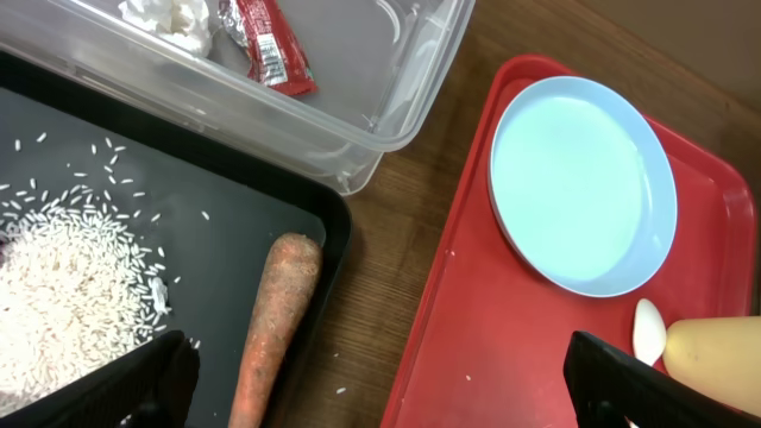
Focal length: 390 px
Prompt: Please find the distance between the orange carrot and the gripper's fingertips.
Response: 5.8 inches

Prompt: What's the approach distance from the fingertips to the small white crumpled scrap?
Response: 8.1 inches

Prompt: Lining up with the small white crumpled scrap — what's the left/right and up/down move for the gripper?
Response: left by 5.4 inches; up by 3.0 inches

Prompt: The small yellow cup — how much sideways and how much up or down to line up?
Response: right by 9.9 inches; down by 5.9 inches

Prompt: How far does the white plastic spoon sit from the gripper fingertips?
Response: 12.9 inches

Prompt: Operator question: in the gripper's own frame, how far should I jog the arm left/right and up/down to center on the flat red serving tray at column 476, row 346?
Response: right by 2.8 inches; down by 5.5 inches

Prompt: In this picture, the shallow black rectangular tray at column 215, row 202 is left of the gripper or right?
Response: left

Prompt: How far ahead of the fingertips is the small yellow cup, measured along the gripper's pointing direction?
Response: 5.5 inches

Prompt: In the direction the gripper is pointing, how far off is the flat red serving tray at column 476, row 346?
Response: 5.6 inches

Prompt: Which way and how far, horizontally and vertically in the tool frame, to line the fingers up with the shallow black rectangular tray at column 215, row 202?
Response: left by 4.3 inches; down by 1.3 inches

